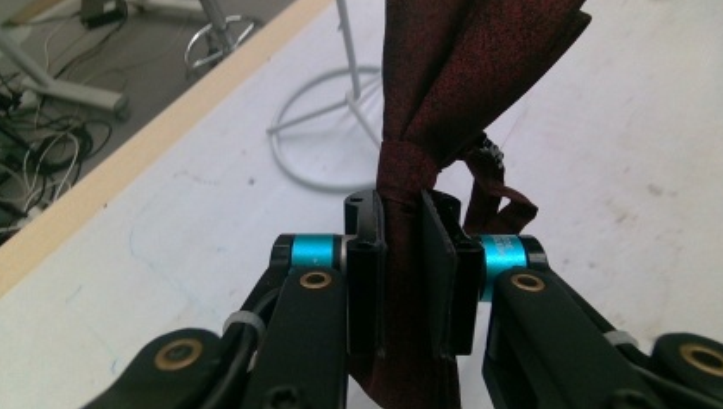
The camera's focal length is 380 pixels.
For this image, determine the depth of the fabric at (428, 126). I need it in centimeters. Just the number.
9.3

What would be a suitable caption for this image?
Robot gripper grasping folded dark cloth

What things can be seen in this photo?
A robot gripper holding a piece of gathered fabric, a white surface with a wooden edge, metal stand bases, and cables on the floor.

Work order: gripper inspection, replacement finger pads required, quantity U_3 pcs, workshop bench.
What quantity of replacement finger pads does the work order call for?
The work order calls for U_3 pcs of replacement finger pads.

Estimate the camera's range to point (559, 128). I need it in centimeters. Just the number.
28.1

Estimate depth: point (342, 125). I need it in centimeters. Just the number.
31.3

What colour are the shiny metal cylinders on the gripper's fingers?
Bright blue

